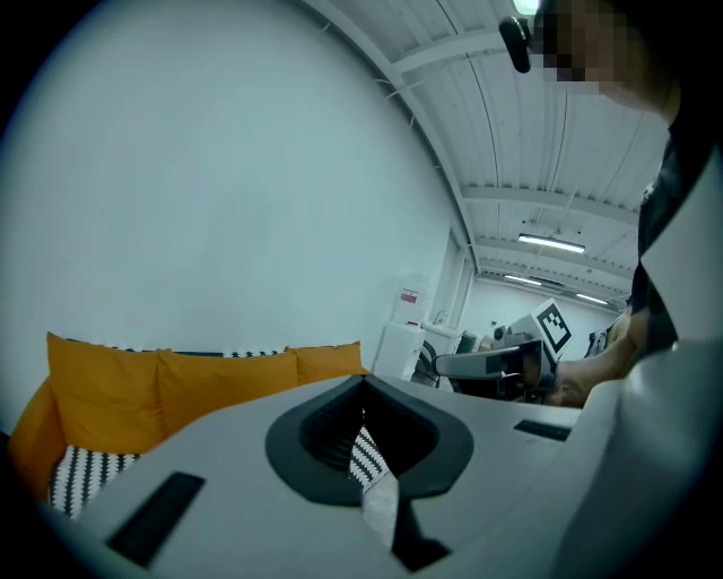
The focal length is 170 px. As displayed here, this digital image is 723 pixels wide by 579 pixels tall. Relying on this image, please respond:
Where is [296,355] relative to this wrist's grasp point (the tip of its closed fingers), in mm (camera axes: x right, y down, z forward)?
(-301, 249, 619)

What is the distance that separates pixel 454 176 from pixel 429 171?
0.393 metres

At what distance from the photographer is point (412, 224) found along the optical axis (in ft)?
5.212

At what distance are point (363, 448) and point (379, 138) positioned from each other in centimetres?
192.6

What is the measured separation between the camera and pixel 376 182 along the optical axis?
44.03 inches

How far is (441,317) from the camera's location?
2637 millimetres

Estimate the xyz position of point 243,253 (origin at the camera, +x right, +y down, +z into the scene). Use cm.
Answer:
(-49.7, -15.3, 63.5)

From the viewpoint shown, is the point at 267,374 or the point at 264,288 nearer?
the point at 267,374

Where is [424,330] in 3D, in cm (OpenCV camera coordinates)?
(58.2, 37.4, 148.1)

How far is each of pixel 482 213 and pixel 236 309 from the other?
3735 mm

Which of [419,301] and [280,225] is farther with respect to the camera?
[419,301]

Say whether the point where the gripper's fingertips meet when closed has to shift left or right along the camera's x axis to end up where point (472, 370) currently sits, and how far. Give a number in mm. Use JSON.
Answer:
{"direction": "right", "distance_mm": 116}

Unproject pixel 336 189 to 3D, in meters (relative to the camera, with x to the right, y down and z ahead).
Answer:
(-0.141, -0.582, 0.898)

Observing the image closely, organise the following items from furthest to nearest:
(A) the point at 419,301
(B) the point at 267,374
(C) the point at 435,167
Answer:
1. (C) the point at 435,167
2. (A) the point at 419,301
3. (B) the point at 267,374

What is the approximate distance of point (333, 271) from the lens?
3.329 ft

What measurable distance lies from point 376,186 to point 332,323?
1026 mm

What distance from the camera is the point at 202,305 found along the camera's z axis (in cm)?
54.3

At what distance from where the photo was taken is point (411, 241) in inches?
64.27

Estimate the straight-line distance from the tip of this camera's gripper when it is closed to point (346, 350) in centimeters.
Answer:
93.7

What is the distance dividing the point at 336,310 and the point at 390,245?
2.325 feet

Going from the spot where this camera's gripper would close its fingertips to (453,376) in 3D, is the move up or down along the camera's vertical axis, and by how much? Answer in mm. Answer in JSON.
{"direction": "down", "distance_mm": 46}

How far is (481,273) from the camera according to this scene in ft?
17.970

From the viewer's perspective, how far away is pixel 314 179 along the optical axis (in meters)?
0.789

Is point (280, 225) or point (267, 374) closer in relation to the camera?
point (267, 374)

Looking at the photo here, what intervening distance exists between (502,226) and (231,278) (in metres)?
4.217

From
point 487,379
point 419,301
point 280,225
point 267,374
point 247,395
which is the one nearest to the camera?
point 487,379

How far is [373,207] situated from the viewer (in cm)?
114.7
